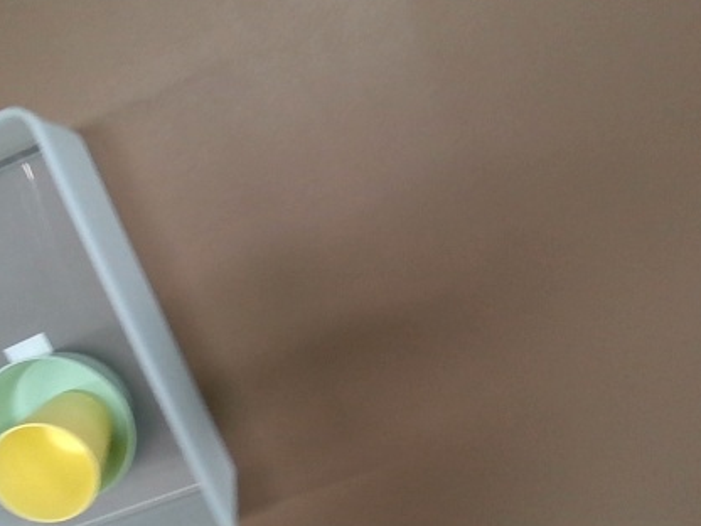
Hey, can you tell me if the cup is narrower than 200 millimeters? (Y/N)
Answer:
Y.
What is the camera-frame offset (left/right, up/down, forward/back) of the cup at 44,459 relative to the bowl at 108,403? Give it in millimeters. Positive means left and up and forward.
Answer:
(+28, -32, -68)
